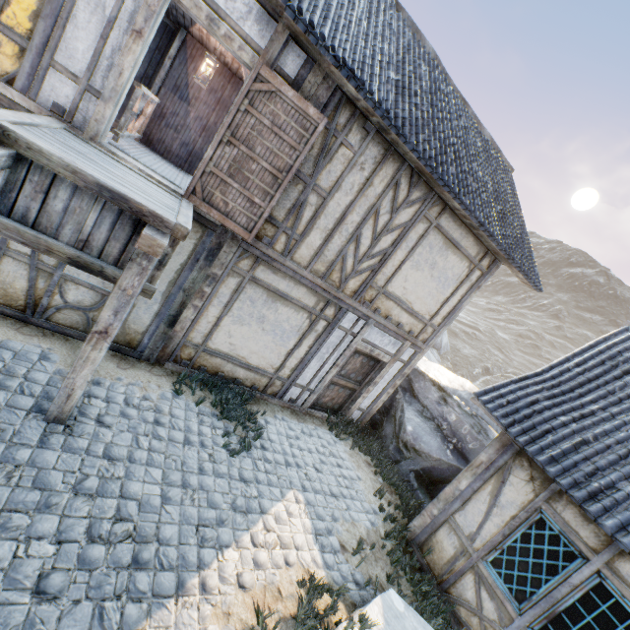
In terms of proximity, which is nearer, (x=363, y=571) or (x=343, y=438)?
(x=363, y=571)

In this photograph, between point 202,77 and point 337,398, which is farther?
point 337,398

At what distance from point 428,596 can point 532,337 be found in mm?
66730

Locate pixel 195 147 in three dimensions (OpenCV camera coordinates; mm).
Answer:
(-3477, -4879, 9156)

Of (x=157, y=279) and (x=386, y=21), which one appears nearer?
(x=157, y=279)

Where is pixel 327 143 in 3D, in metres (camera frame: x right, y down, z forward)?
(0.20, -2.86, 5.24)

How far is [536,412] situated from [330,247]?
468 cm

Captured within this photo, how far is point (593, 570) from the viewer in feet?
13.8

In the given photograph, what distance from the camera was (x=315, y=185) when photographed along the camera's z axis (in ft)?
18.1

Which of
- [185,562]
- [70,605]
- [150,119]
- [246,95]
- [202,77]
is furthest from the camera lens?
[150,119]

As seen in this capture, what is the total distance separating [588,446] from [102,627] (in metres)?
6.44

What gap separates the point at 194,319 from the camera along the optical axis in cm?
595

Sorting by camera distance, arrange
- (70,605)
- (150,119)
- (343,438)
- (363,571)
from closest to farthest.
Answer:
(70,605), (363,571), (343,438), (150,119)

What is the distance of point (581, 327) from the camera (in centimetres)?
7269

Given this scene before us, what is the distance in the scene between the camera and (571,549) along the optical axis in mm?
4465

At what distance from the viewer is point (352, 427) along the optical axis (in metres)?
8.51

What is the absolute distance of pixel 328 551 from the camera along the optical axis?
4.93 meters

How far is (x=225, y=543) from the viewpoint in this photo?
13.4ft

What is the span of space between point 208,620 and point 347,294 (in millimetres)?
5367

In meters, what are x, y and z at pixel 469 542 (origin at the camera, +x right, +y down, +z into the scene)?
(2.65, 3.92, 5.42)

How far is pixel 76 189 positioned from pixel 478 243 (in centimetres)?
741

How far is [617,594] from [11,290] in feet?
30.8

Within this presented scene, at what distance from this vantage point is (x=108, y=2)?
3.79 meters
